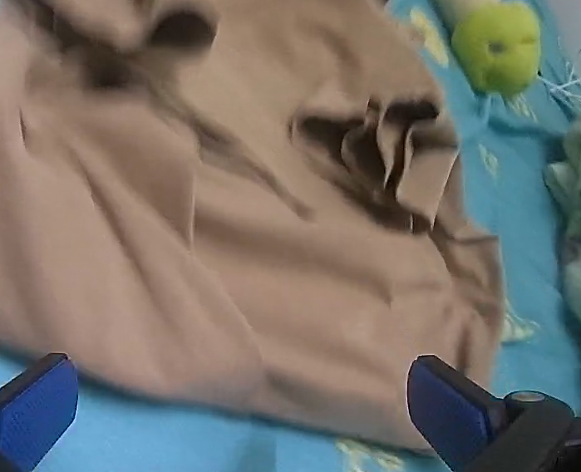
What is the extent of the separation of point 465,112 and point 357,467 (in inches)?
15.77

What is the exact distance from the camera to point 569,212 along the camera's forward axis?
24.45 inches

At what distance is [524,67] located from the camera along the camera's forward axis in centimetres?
63.7

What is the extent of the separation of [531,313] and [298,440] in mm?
313

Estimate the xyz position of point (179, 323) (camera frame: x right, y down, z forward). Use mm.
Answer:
(-37, 30, 207)

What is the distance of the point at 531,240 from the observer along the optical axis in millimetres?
575

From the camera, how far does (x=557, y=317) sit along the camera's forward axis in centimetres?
53.3

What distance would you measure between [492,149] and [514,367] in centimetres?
26.5

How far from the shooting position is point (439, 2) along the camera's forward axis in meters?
0.667

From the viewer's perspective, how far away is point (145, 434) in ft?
0.715

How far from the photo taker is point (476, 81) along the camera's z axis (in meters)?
0.645

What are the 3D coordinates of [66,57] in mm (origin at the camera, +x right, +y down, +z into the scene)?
(-92, -73, 236)

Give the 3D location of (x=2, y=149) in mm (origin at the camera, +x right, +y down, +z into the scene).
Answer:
(-96, -29, 190)

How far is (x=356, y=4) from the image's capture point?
1.141 feet

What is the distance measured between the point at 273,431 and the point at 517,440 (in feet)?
0.597

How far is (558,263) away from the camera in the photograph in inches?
23.10
